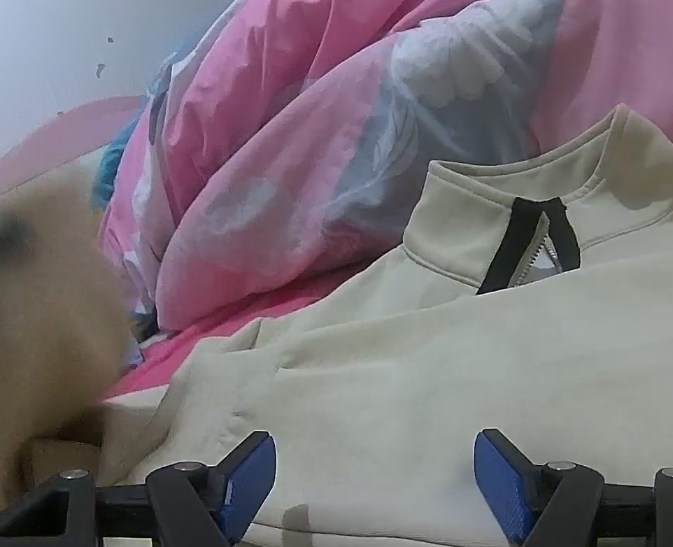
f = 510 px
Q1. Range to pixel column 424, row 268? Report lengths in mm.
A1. 323 mm

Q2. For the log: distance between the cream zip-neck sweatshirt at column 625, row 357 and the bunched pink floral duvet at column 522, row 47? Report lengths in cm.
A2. 23.8 cm

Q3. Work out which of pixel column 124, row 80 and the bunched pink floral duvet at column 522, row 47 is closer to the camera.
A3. the bunched pink floral duvet at column 522, row 47

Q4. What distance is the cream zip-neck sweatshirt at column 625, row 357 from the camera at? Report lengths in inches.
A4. 6.2 in

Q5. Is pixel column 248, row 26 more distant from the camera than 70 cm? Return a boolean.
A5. false

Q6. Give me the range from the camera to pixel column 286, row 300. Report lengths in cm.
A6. 50.1 cm

